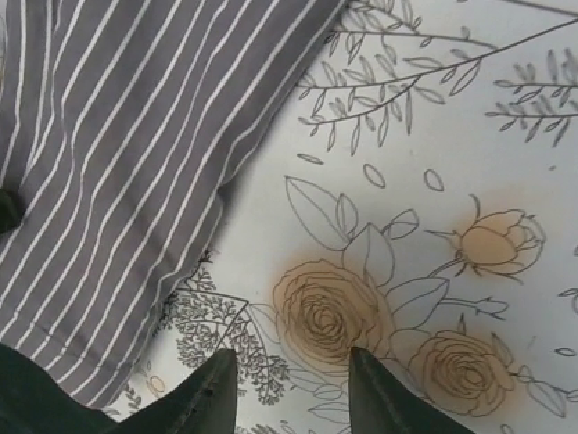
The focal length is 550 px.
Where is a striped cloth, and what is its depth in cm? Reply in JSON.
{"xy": [153, 64], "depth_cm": 14.3}
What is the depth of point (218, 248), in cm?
17.6
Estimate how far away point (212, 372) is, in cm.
12.1
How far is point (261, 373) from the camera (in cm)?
18.8
